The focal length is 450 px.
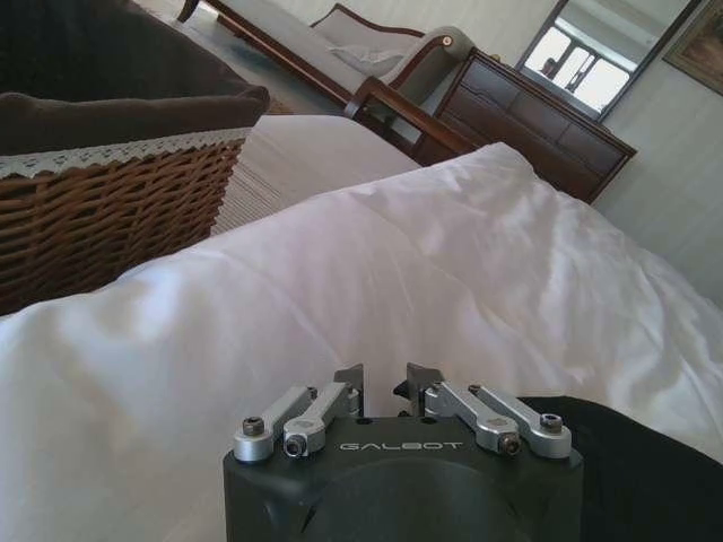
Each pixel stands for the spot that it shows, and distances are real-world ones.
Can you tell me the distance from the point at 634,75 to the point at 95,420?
11.126 ft

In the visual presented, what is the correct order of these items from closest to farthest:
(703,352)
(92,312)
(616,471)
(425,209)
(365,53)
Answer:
1. (92,312)
2. (616,471)
3. (425,209)
4. (703,352)
5. (365,53)

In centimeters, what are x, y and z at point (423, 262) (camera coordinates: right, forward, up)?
(5.0, 37.0, 1.2)

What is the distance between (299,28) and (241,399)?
3207 mm

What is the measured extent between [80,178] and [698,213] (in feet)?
11.475

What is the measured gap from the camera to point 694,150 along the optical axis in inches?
108.93

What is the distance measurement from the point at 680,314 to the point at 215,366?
0.965 metres

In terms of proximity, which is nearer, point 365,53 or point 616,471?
point 616,471

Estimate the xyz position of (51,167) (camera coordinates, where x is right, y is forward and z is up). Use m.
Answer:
(-0.177, 0.250, 0.062)

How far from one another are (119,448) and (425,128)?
59.00 inches

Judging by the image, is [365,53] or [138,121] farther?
[365,53]

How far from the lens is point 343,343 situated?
0.241m

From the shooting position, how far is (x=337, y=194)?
1.307 ft

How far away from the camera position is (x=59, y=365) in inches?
5.75

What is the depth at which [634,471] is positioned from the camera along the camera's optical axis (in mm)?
315

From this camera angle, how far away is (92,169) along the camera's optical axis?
0.285m

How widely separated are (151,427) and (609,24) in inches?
133.87

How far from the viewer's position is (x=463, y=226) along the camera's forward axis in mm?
532

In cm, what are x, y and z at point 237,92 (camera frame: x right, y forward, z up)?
(-12.3, 43.4, 18.1)

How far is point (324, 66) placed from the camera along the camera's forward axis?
2.758 meters

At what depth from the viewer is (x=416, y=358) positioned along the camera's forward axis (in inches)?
11.15

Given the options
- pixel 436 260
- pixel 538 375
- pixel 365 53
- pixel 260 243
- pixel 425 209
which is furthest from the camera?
pixel 365 53

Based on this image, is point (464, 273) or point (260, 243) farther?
point (464, 273)
